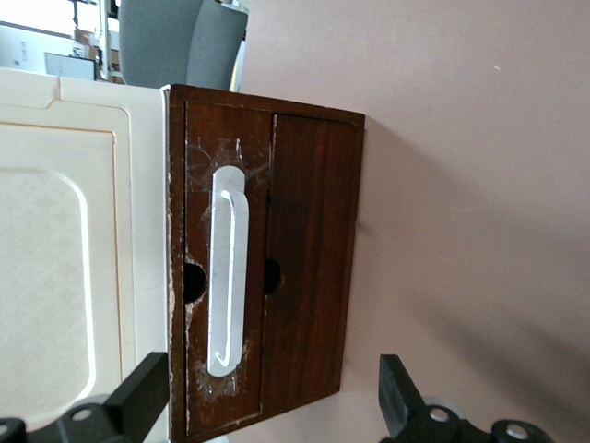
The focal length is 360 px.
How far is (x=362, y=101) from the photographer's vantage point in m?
0.388

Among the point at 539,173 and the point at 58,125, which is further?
the point at 58,125

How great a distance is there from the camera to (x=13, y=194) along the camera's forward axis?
0.256 metres

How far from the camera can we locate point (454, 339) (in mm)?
308

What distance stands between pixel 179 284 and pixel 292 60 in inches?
14.12

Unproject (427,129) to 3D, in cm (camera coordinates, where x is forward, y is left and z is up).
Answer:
(31.8, -11.5, 8.7)

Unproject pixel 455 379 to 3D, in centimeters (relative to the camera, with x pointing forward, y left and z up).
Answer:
(31.0, -13.8, -13.3)

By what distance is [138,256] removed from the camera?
30.7cm

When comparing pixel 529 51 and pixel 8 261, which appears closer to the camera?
pixel 529 51

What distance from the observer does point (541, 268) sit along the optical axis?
9.62 inches

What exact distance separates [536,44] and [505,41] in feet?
0.074

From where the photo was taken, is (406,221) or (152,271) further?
(406,221)

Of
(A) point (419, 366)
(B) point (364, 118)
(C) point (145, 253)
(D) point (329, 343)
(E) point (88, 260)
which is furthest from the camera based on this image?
(D) point (329, 343)

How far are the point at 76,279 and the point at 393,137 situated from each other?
1.016 ft

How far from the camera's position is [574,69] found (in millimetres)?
220

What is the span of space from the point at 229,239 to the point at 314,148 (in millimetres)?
125

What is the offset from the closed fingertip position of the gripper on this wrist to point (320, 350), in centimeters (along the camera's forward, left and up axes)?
(26.2, -3.9, -9.4)

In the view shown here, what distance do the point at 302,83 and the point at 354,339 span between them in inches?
13.46

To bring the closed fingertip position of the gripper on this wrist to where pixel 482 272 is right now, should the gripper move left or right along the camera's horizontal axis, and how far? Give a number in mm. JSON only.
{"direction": "right", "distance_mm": 158}

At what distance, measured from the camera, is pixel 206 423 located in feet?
1.203

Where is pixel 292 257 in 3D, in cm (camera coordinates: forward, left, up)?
(37.6, 0.6, -3.2)

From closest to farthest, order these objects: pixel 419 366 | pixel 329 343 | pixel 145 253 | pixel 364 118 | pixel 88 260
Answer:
pixel 88 260 → pixel 145 253 → pixel 419 366 → pixel 364 118 → pixel 329 343

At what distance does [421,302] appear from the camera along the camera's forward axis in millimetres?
337

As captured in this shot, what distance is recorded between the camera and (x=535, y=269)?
248 millimetres

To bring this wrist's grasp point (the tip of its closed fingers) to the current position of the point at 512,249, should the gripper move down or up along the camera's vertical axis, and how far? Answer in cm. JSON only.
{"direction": "up", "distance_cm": 3.6}

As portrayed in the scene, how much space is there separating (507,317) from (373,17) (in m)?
0.309

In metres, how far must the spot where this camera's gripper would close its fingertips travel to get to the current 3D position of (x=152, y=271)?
0.191
